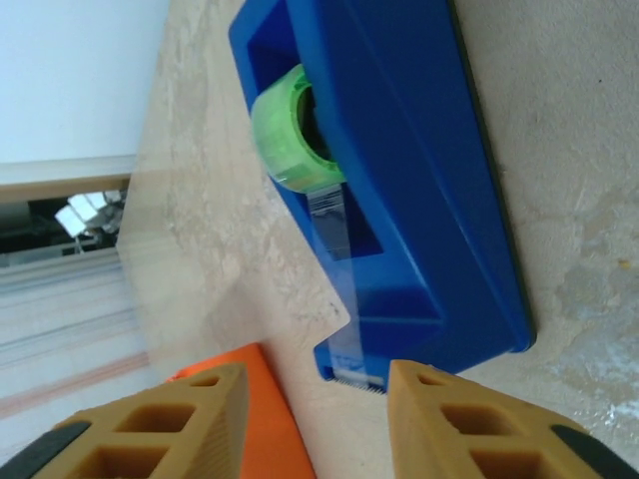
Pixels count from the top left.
* **the surface at (209, 230) depth (millimetres):** 403
* **the surface at (171, 316) z distance from camera (millimetres):** 610
* **the surface at (374, 381) z-depth (millimetres):** 123
